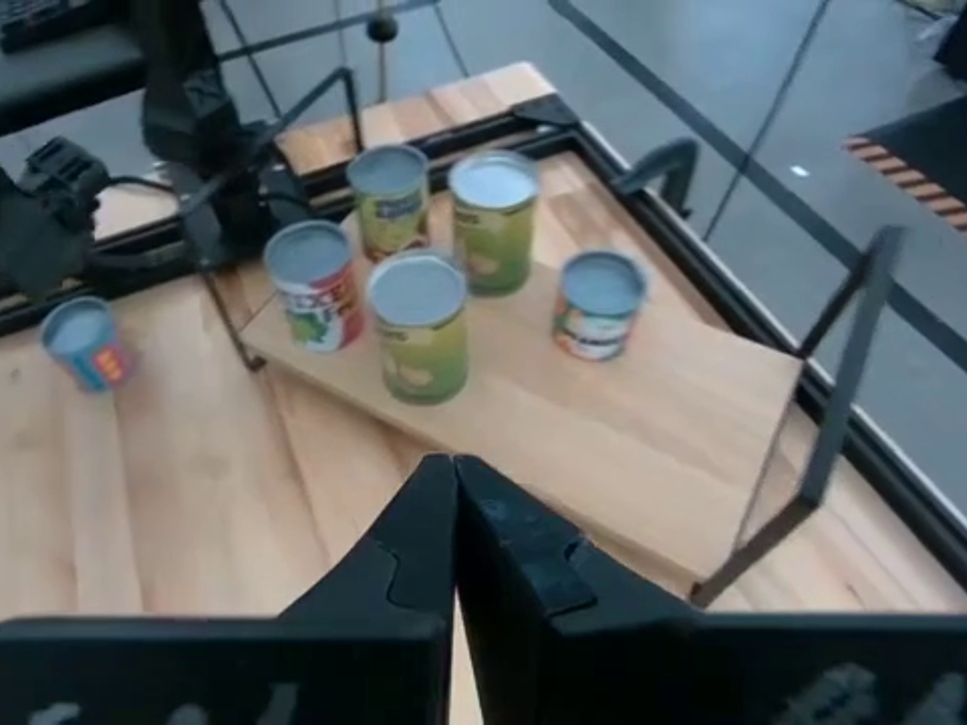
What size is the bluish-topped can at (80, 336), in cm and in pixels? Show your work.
Physical size ≈ 8.6 cm
Edge pixels: (66, 302), (103, 391)
Size in pixels = √((103 - 66)² + (391 - 302)²) = 96 px
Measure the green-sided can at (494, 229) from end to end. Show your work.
Physical size ≈ 11.3 cm
Edge pixels: (494, 152), (494, 295)
Size in pixels = 295 - 152 = 143 px
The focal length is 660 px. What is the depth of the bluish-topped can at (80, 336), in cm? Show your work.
Distance = focal length · physical size / size in pixels = 660 · 8.6 / 96 = 59.1 cm
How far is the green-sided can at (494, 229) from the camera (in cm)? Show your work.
Distance = focal length · physical size / size in pixels = 660 · 11.3 / 143 = 52.2 cm
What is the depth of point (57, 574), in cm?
49.6
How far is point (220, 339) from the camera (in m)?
0.616
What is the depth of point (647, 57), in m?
2.380
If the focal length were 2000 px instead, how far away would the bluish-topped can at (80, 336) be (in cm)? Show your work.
Distance = focal length · physical size / size in pixels = 2000 · 8.6 / 96 = 179.2 cm
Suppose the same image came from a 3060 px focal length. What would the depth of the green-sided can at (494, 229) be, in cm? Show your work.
Distance = focal length · physical size / size in pixels = 3060 · 11.3 / 143 = 241.8 cm
